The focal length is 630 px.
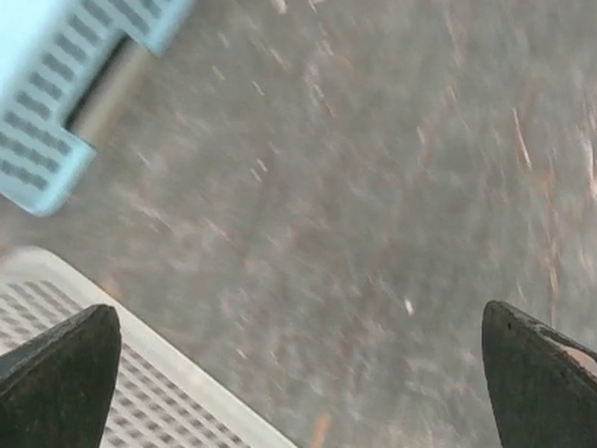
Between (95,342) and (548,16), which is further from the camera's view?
(548,16)

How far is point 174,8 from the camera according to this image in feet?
1.51

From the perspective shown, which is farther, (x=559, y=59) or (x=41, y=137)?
(x=41, y=137)

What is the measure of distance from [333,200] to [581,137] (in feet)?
0.49

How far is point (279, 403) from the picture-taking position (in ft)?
1.23

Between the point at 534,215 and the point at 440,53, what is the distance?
119 mm

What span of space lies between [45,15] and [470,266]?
297 millimetres

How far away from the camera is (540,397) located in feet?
0.36

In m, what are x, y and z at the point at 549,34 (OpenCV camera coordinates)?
(0.152, -0.114, 0.380)

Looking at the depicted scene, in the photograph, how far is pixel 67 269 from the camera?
0.44 meters

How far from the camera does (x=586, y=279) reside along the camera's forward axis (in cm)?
34.3

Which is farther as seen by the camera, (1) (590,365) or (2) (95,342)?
(2) (95,342)

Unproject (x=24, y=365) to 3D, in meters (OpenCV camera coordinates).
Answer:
(-0.044, 0.023, 0.102)

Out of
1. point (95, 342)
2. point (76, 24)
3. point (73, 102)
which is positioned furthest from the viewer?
point (73, 102)

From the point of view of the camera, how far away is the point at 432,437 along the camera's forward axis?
347 mm

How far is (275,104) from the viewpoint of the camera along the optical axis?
42.2cm

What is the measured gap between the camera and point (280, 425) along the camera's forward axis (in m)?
0.37

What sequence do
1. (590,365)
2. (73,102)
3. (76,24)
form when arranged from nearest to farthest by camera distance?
(590,365), (76,24), (73,102)

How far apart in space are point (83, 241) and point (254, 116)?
148mm

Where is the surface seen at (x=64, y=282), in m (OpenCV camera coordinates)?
(-0.159, 0.040, 0.429)

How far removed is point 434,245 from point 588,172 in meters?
0.10

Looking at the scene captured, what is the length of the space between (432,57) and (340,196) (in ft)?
0.34

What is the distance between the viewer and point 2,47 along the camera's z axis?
390mm
